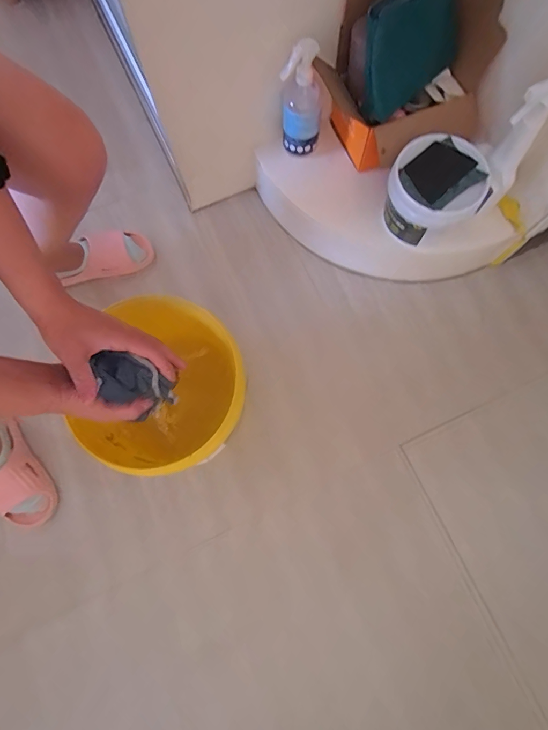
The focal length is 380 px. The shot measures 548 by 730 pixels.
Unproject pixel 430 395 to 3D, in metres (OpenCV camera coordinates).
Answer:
(0.342, 0.067, 0.824)

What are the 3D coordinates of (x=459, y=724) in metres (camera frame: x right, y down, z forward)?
(0.335, 0.651, 0.683)

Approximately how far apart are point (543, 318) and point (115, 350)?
91.7 cm

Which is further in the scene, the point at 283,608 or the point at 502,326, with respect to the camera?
the point at 502,326

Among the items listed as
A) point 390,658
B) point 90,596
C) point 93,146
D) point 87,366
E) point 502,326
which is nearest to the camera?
point 87,366

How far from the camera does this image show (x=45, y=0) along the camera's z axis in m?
1.081

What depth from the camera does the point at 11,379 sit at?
0.395m

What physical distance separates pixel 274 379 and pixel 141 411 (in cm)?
41.9

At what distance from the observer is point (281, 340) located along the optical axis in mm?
872

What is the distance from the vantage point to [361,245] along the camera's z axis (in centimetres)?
75.6

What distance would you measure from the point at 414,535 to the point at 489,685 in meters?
0.275

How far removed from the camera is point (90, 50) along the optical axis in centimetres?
108.1

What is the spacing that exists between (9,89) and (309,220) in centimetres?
52.4

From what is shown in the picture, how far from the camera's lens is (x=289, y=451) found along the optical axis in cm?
79.8

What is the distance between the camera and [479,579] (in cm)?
70.8

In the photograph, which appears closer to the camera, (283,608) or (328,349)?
(283,608)

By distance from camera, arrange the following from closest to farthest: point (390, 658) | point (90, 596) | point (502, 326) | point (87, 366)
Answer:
point (87, 366), point (390, 658), point (90, 596), point (502, 326)

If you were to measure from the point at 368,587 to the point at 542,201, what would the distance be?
0.773 meters

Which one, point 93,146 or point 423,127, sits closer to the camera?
point 93,146

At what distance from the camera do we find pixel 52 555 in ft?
2.585

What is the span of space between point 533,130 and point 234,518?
0.837 meters

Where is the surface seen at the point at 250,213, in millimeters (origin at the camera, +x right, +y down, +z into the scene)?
(-57, -369, 919)

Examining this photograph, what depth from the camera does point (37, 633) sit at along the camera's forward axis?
2.432 feet
